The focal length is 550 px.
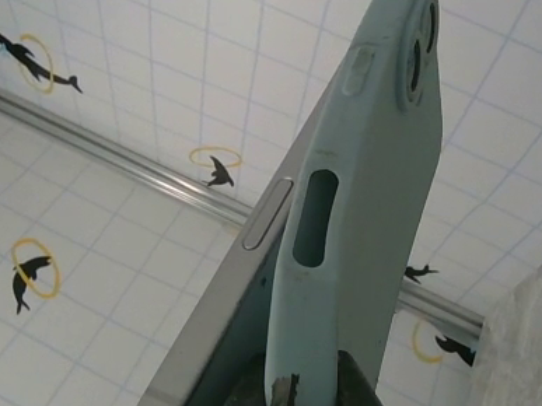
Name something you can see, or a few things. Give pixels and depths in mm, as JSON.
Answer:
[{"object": "pale blue-green phone case", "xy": [376, 167], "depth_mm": 118}]

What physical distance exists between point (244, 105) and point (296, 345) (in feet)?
2.257

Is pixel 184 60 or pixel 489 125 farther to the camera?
pixel 184 60

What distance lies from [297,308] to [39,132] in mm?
999

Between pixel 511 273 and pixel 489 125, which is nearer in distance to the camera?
pixel 489 125

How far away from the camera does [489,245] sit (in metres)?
0.746

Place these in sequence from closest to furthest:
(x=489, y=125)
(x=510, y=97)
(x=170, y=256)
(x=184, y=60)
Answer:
1. (x=510, y=97)
2. (x=489, y=125)
3. (x=184, y=60)
4. (x=170, y=256)

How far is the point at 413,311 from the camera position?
35.22 inches

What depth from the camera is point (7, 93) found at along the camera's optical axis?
0.996 m

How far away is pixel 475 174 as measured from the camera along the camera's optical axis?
65.9cm

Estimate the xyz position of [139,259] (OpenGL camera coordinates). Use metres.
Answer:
(-0.211, -0.091, -0.893)

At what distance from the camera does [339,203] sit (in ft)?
0.322

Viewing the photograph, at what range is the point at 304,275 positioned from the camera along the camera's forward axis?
9.0 centimetres

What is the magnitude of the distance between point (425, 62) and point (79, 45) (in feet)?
2.501

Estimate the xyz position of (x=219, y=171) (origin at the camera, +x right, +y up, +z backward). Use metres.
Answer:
(-0.084, 0.052, -0.899)

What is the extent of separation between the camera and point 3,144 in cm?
96.3

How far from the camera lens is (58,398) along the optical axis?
772 mm

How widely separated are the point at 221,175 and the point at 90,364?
1.131 feet
